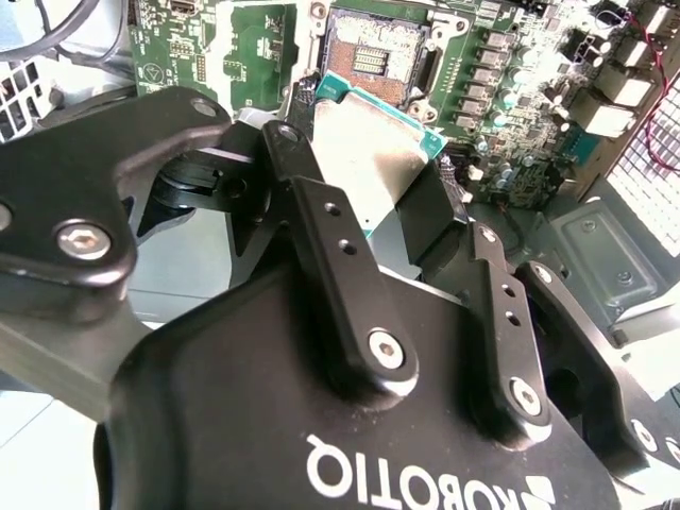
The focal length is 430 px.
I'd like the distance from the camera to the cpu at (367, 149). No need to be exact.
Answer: Approximately 13 centimeters
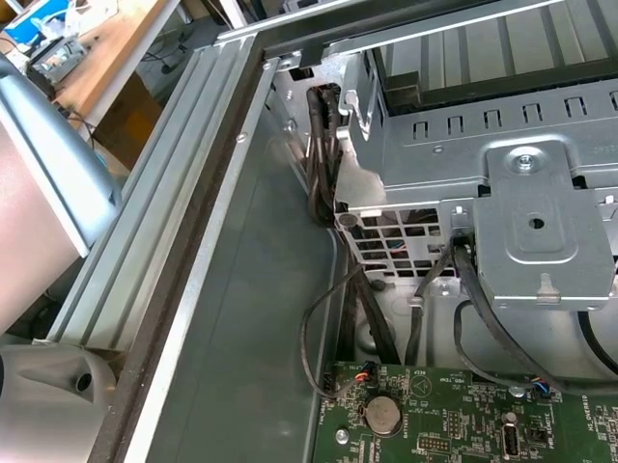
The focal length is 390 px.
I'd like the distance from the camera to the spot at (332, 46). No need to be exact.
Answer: Approximately 9 centimeters
